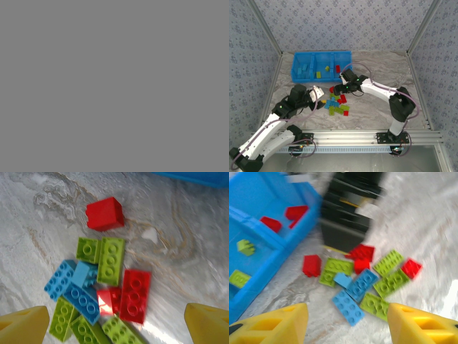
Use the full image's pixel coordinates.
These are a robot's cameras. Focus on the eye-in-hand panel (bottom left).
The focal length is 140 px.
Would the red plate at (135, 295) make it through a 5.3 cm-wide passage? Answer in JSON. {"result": true}
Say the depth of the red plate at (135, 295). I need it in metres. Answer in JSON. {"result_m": 0.172}
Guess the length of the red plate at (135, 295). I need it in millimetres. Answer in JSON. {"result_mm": 65}
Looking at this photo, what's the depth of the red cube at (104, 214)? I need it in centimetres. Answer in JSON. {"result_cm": 17.2}
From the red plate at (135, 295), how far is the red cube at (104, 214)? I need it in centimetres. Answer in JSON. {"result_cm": 10.7}
